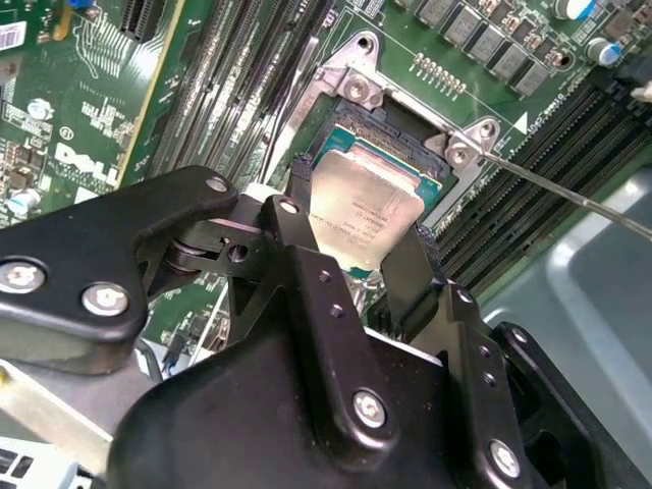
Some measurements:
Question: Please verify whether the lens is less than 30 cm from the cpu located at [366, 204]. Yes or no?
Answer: yes

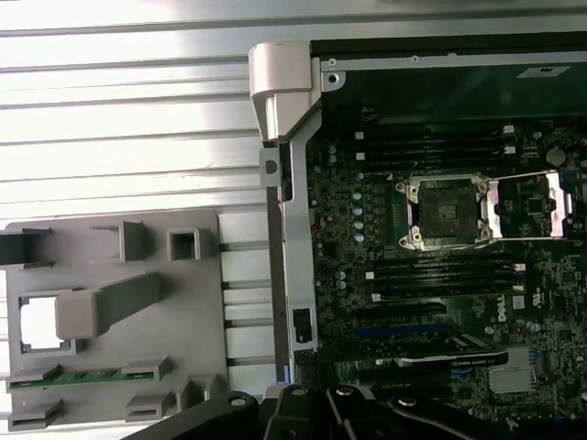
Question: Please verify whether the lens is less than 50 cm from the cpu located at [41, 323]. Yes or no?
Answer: yes

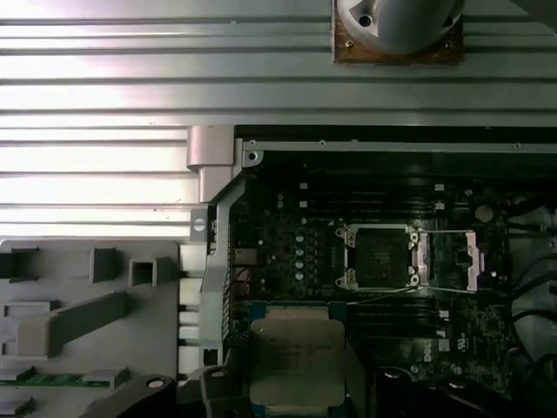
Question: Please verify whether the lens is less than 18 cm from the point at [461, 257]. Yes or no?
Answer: no

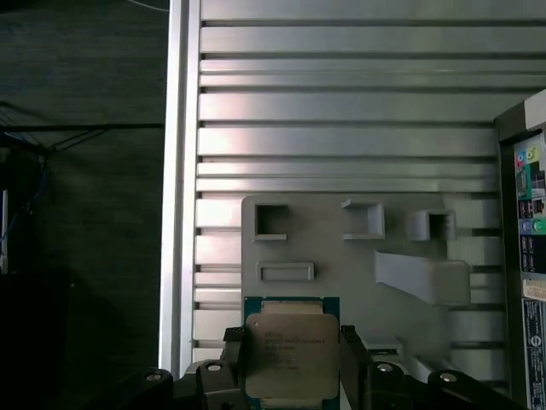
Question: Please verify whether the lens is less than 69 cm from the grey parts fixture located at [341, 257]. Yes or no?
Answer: yes

